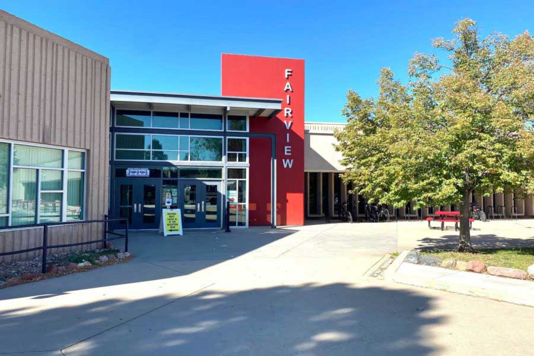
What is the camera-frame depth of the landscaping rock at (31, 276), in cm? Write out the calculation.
Opposite edges: (20, 278), (40, 275)
Real size parallel to the image plane ~ 40.4 cm
Size in the image = sqrt((40 - 20)**2 + (278 - 275)**2) = 20 px
Focal length ~ 370 px
Distance from the camera = focal length * real size / size in the image = 370 * 40.4 / 20 = 747.4 cm
